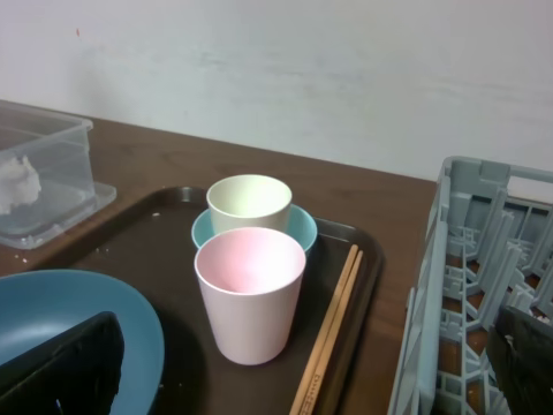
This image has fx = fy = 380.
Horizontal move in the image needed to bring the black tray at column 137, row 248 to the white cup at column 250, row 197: right.
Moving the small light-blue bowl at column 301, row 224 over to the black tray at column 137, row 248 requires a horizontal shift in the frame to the left.
